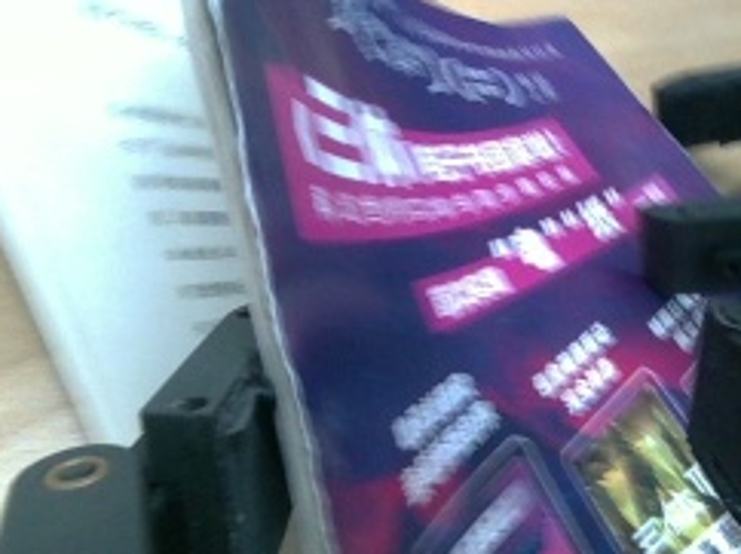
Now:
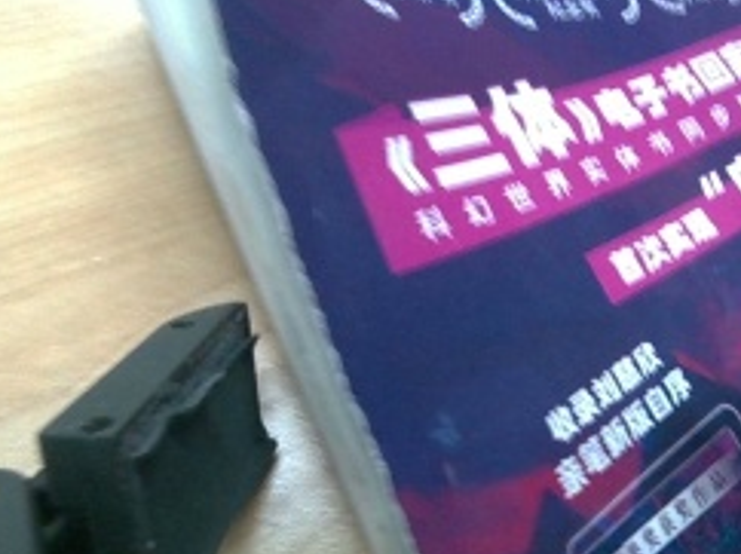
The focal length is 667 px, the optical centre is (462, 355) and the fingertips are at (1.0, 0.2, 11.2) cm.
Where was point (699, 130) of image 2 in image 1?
[488, 202]
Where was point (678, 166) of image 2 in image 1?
[473, 228]
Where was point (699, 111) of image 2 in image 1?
[487, 186]
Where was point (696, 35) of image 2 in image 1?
[484, 123]
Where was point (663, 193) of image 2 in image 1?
[464, 247]
